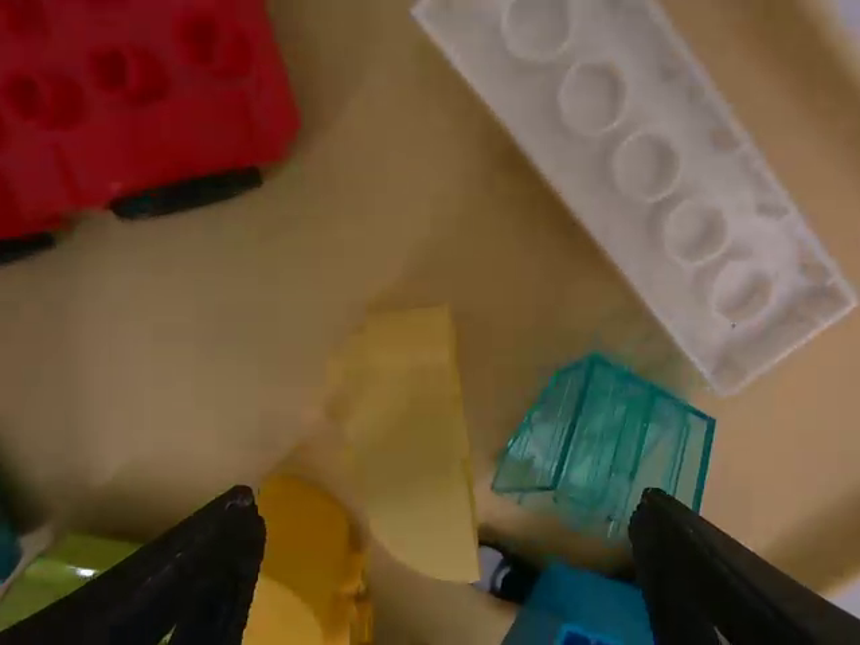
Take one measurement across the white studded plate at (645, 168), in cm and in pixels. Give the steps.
True size ≈ 3.3 cm
Opposite edges: (569, 207), (716, 90)
Size in pixels = sqrt((716 - 569)^2 + (207 - 90)^2) = 188 px
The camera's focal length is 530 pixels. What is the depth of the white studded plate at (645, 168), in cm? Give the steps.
Depth = focal length * true size / size in pixels = 530 * 3.3 / 188 = 9.3 cm
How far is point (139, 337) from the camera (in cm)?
12.4
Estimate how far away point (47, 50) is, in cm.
8.7
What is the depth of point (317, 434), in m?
0.129
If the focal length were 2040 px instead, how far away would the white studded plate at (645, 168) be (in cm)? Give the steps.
Depth = focal length * true size / size in pixels = 2040 * 3.3 / 188 = 35.8 cm
